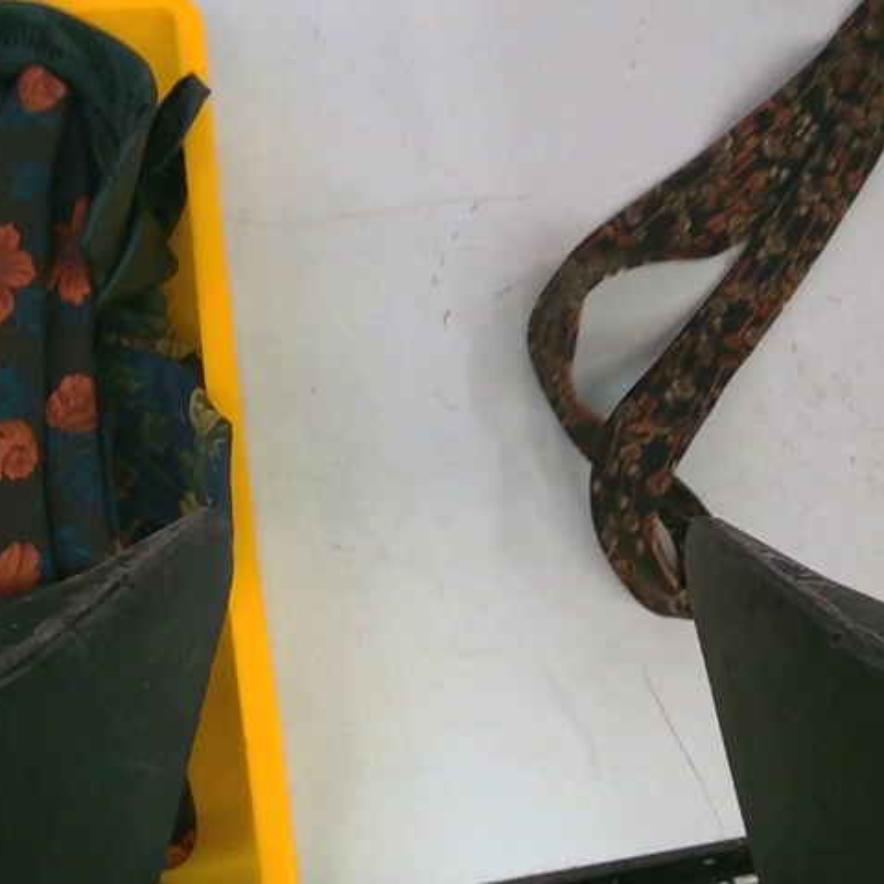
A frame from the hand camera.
Figure out the distance from the fingertips to the yellow bin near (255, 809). (Unit: mm) -> Approximately 167 millimeters.
Figure out the distance from the fingertips to the fabric near (759, 194). (Unit: mm) -> Approximately 338 millimeters.
